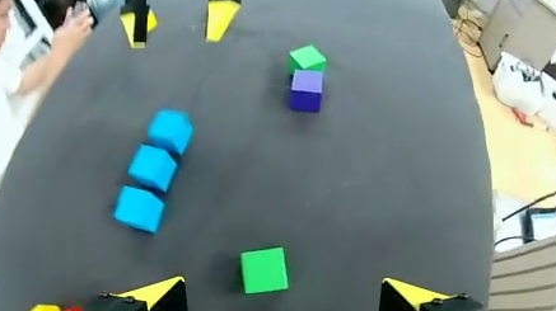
dist the mid blue cube near (152, 166) to the purple cube near (308, 83) = 0.167 meters
estimated width of the green cube near (262, 267) = 0.032 meters
the purple cube near (308, 83) width = 0.030 meters
